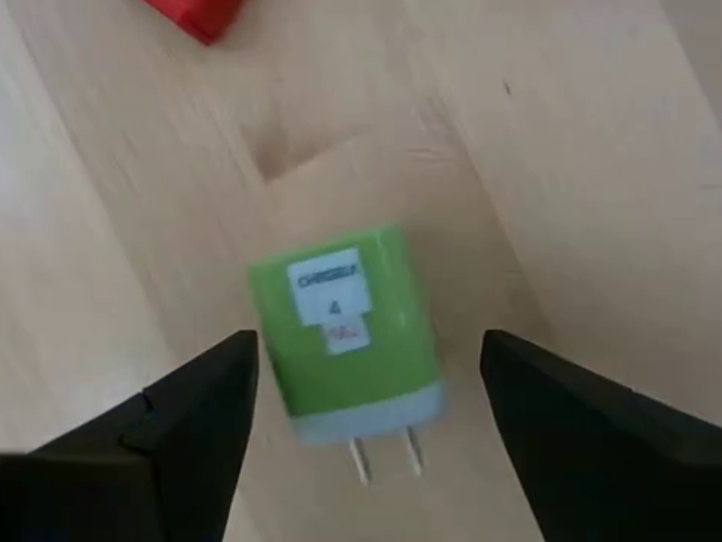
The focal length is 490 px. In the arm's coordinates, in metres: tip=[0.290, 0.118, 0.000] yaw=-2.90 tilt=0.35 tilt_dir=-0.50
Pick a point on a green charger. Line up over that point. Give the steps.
Green charger: at (345, 334)
Going straight down, the gripper lands at: (379, 350)
Offset right in the picture ~ -0.005 m
Offset up in the picture ~ 0.006 m
Picture right, in the arm's axes = (cos(yaw), sin(yaw)) = (cos(-2.90), sin(-2.90)) = (-0.971, -0.239)
Picture up, in the arm's axes = (-sin(yaw), cos(yaw)) = (0.239, -0.971)
Move = offset right * picture right + offset up * picture up = -0.005 * (-0.971, -0.239) + 0.006 * (0.239, -0.971) = (0.006, -0.005) m
New position = tip + move = (0.290, 0.118) + (0.006, -0.005) = (0.296, 0.113) m
Length of the move = sqrt(0.006**2 + (-0.005)**2) = 0.008 m
Lined up before moving (within 0.02 m)? 0.008 < 0.02, so yes
